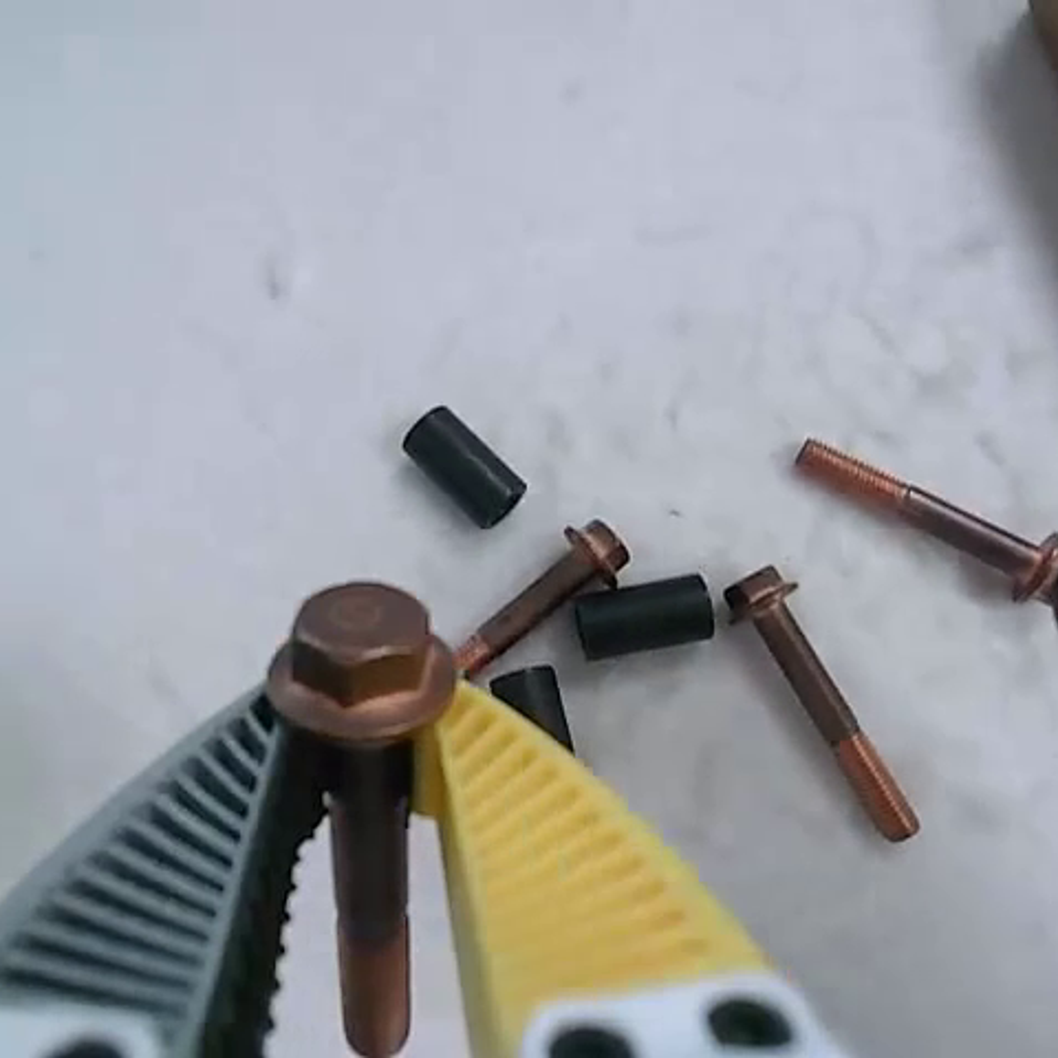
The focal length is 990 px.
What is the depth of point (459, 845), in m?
0.102
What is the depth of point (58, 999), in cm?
7.9
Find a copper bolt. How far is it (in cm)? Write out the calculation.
Pixel: (757, 600)
Edges: (751, 577), (886, 839)
Apparent span = √((886 − 751)² + (839 − 577)²) = 295 px
Real span ≈ 7.1 cm
Distance = focal length × real span ÷ apparent span = 990 × 7.1 ÷ 295 = 23.8 cm
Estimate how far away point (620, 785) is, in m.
0.261
